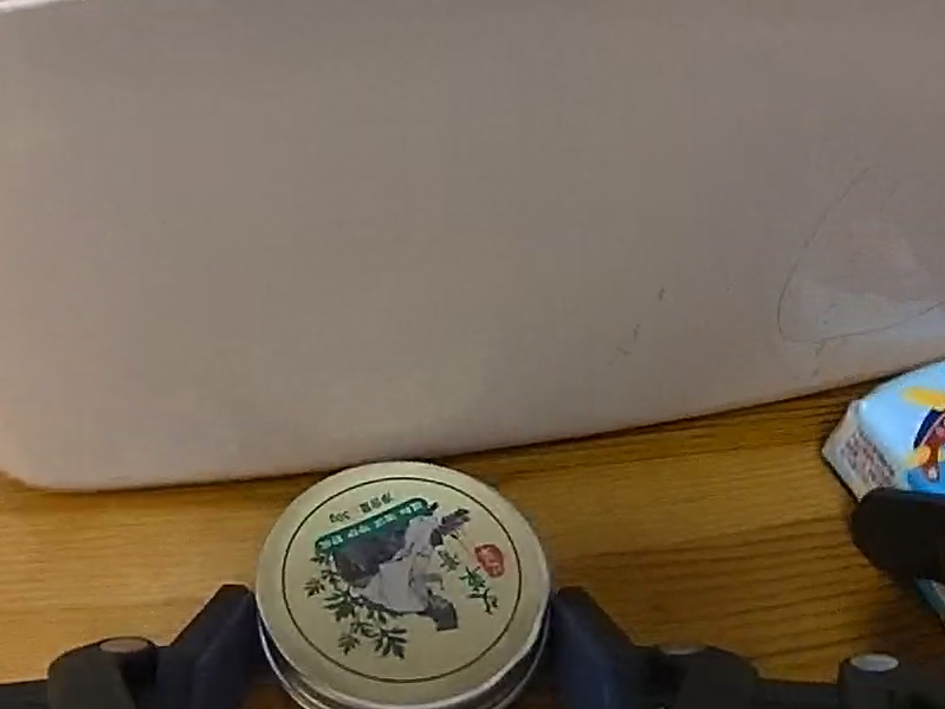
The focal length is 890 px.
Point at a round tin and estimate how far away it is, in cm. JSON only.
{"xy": [401, 587], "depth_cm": 14.6}
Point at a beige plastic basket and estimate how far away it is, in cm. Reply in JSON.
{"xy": [427, 101], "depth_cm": 10.9}
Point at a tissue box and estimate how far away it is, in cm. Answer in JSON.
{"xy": [939, 427], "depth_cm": 17.0}
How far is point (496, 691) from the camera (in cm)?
13.8
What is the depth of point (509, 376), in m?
0.162
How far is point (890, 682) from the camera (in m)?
0.087
